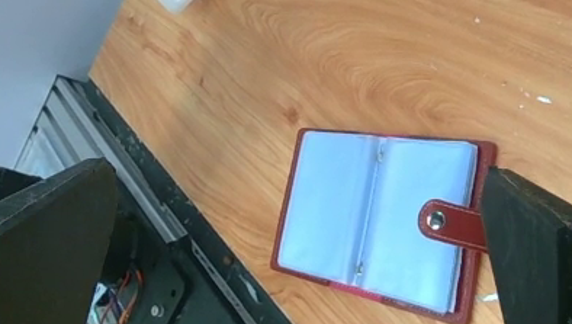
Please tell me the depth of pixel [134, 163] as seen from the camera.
About 63.4 cm
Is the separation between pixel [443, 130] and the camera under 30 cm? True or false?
False
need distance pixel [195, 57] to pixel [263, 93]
About 11.3 cm
